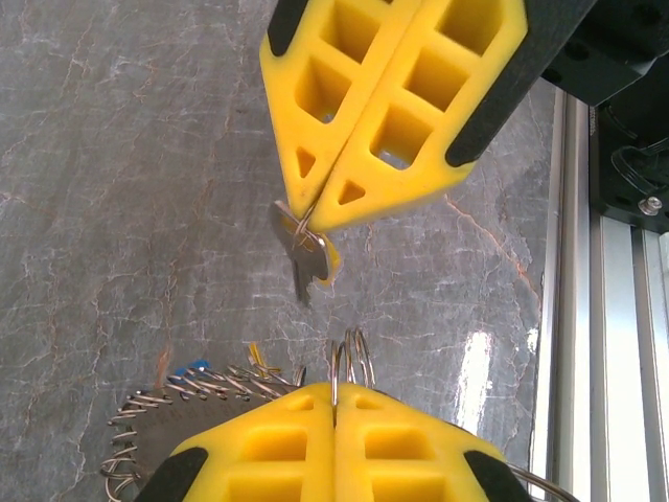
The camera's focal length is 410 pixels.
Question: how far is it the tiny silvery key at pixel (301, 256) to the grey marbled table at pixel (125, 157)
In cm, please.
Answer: 22 cm.

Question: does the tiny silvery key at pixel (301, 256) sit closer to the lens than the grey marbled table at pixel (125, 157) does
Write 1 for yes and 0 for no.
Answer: 1

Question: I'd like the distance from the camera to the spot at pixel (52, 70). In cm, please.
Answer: 30 cm.

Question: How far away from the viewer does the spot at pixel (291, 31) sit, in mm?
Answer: 81 mm.

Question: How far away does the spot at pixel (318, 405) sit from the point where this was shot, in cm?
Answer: 8 cm.

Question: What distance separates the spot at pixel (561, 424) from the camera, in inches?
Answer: 9 in.

